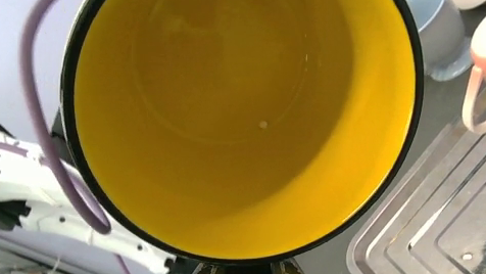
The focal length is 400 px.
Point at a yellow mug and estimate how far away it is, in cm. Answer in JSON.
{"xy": [243, 83], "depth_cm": 14.1}
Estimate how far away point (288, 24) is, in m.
0.128
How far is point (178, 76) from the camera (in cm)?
13.2
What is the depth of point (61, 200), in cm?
42.0
